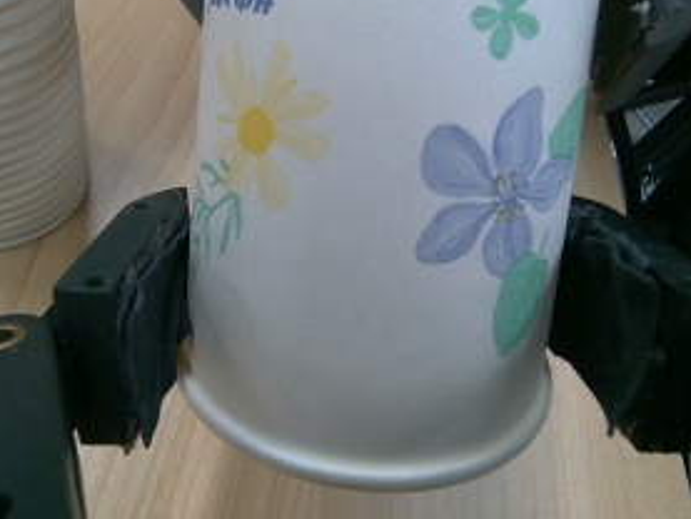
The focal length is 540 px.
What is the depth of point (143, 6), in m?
0.28
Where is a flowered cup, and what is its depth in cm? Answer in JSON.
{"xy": [400, 36], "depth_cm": 6.3}
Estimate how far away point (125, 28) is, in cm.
26.8
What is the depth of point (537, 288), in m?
0.08
